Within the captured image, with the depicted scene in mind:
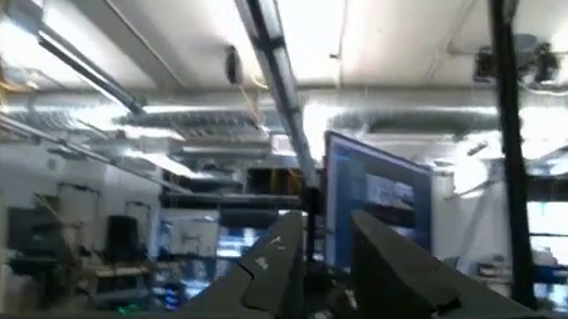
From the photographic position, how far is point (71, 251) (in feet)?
16.66

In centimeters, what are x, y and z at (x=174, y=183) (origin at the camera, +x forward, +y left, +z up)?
(604.2, 162.4, -36.3)

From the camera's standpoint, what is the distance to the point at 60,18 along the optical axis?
3321mm

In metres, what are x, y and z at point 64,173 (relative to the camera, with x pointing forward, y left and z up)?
(5.757, 3.089, -0.204)

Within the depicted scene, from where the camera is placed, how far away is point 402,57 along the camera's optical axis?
11.446 feet

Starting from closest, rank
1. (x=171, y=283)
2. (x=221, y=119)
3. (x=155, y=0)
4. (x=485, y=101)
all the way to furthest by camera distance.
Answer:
(x=155, y=0), (x=485, y=101), (x=221, y=119), (x=171, y=283)

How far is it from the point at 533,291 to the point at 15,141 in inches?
257.88

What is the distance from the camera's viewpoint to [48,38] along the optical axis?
3459 mm

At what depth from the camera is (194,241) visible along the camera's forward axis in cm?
578.3

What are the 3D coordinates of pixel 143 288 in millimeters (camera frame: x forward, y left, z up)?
(5461, 1883, -1733)

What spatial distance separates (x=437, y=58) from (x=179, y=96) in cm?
268.8

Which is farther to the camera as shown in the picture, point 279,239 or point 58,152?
point 58,152

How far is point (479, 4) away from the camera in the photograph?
2815 millimetres

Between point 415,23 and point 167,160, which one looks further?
point 167,160

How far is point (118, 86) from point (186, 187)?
2.11 m

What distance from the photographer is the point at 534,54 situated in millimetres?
3211

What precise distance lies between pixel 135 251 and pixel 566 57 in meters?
5.36

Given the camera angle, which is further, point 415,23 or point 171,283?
point 171,283

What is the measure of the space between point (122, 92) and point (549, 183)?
522.7 cm

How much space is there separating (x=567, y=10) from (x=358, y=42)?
1.45 meters

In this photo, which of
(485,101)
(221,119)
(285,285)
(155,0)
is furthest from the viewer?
(221,119)

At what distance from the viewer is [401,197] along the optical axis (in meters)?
1.39

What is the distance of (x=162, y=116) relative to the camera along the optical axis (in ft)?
15.34
